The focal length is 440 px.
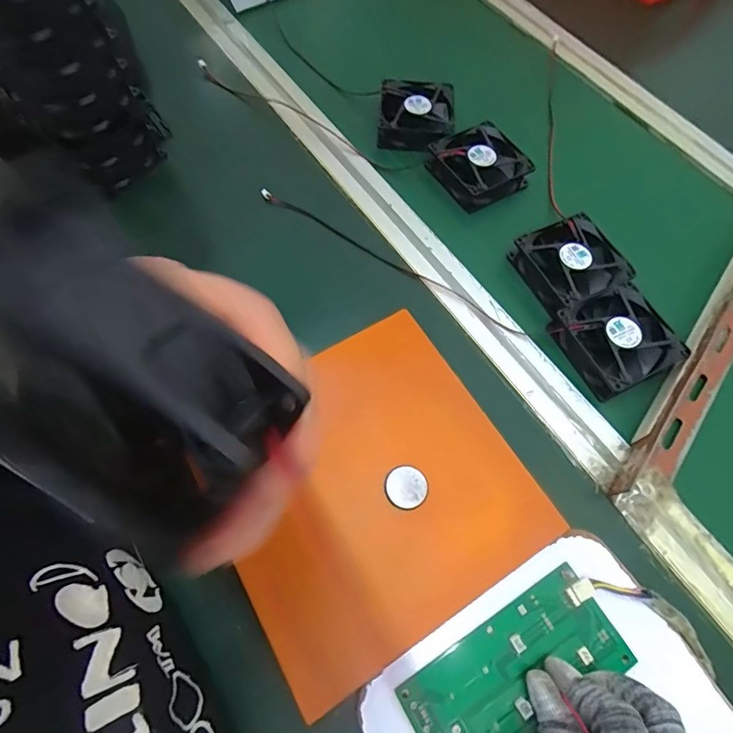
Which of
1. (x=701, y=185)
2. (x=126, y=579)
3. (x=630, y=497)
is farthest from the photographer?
(x=701, y=185)

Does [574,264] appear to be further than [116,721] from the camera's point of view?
Yes

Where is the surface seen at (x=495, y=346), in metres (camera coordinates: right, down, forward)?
(0.110, -0.017, 0.377)

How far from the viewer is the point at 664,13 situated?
0.669 metres

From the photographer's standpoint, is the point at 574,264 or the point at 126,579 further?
the point at 574,264

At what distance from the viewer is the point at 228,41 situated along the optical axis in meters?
0.580

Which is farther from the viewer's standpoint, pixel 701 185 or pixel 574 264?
pixel 701 185

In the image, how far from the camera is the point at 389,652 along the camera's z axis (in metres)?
0.267

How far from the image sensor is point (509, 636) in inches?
10.74

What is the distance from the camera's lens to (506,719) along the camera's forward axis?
257 millimetres

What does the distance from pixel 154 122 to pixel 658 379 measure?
0.535 m

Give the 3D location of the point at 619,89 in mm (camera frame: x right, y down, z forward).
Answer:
(292, -321, 512)

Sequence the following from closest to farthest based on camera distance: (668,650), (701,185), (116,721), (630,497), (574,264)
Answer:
(116,721) → (668,650) → (630,497) → (574,264) → (701,185)

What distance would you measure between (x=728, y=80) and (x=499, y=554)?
0.829 meters

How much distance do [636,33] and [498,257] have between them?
0.478 m

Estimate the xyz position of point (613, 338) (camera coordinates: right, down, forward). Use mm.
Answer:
(201, -23, 360)

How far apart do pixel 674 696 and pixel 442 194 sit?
46.3 centimetres

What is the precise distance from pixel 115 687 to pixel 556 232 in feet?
1.467

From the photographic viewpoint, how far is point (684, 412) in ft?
1.172

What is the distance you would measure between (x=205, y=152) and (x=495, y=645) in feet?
1.844

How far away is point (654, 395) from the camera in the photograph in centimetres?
36.6

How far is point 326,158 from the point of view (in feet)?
1.842

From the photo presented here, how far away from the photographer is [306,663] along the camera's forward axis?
26.1 cm
